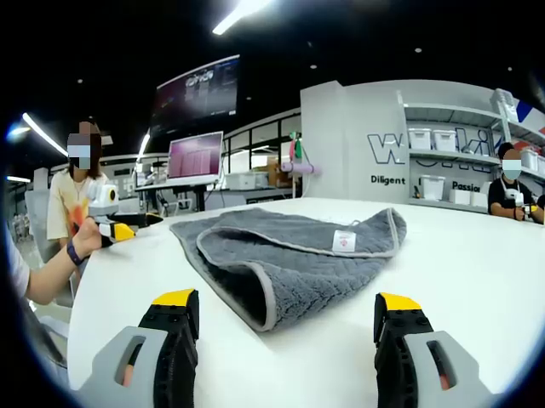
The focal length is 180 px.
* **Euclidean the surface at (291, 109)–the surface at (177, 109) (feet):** 11.4
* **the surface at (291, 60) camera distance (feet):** 6.3
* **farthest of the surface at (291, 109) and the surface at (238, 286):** surface at (291, 109)
